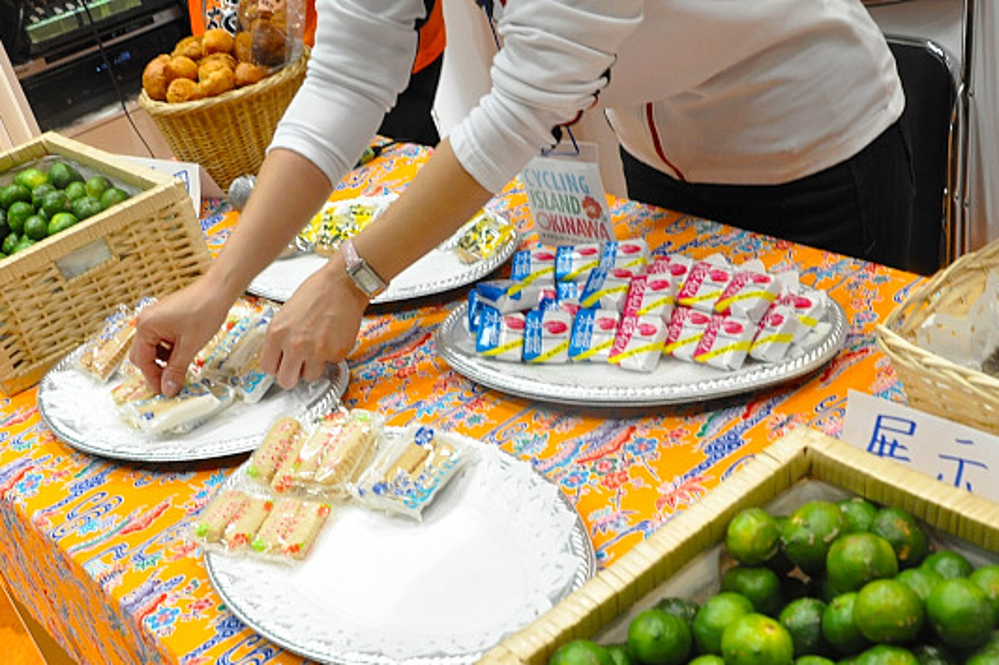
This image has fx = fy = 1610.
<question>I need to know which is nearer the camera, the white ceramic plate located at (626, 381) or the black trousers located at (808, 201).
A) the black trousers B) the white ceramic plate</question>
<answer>B</answer>
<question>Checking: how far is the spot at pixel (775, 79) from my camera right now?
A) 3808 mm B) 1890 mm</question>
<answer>B</answer>
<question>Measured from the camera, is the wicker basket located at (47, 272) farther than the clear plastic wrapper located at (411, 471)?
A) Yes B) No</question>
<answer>A</answer>
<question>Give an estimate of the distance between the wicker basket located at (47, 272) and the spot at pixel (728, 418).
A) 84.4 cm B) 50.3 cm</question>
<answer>A</answer>
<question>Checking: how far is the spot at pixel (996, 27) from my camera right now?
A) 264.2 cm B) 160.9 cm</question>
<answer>A</answer>
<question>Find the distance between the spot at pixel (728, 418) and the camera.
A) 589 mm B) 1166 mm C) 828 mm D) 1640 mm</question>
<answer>D</answer>
